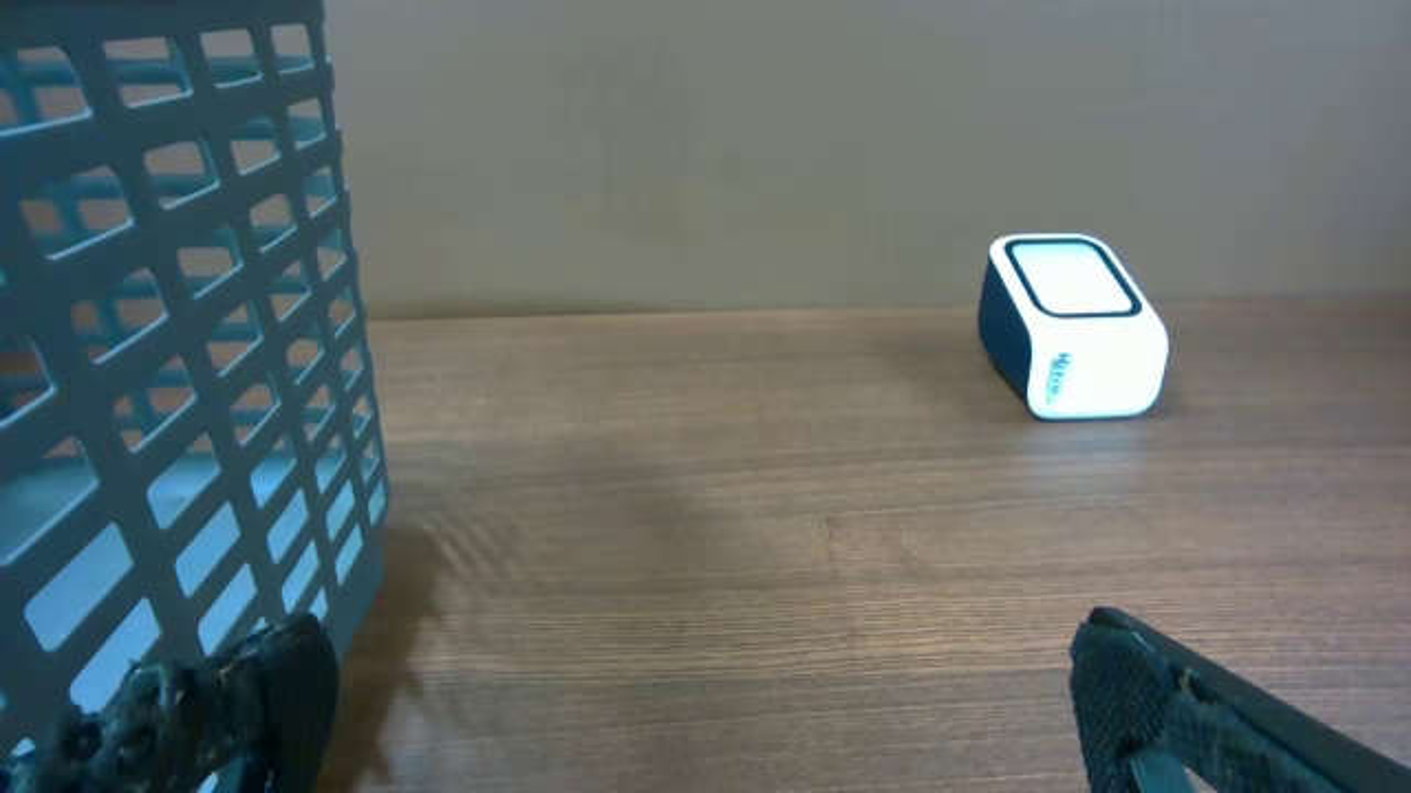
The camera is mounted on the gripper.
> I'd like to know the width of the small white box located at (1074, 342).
11.6 centimeters
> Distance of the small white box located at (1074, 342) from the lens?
43.9 centimeters
